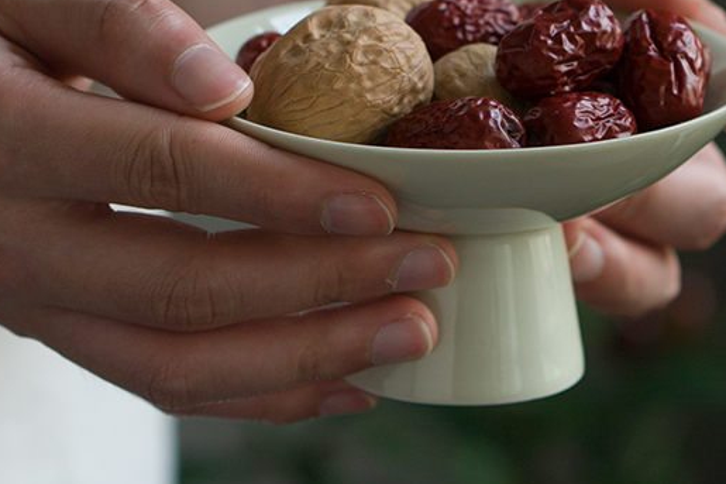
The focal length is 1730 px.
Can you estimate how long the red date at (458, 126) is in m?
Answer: 0.029 meters
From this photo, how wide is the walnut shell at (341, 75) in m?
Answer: 0.040 meters
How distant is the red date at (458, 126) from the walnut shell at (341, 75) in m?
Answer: 0.028 meters
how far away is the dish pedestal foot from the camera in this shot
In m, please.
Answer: 0.389 meters
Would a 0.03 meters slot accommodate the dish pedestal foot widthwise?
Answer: No
